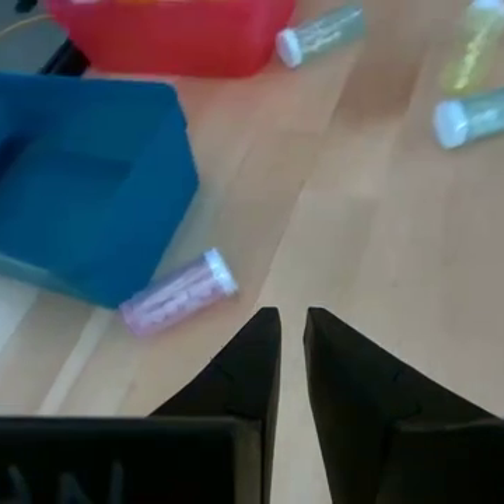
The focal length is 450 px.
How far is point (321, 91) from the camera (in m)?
0.328
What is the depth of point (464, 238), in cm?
24.1
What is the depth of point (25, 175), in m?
0.348
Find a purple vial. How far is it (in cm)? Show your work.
Location: (178, 293)
Opposite edges: (128, 326), (228, 267)
Size in pixels = sqrt((228 - 128)^2 + (326 - 267)^2) = 116 px
Physical size ≈ 6.3 cm
Depth = focal length * physical size / size in pixels = 450 * 6.3 / 116 = 24.4 cm
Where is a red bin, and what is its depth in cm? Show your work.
Location: (164, 38)
Opposite edges: (70, 39), (275, 39)
Size in pixels = 275 - 70 = 205 px
Physical size ≈ 17.0 cm
Depth = focal length * physical size / size in pixels = 450 * 17.0 / 205 = 37.3 cm
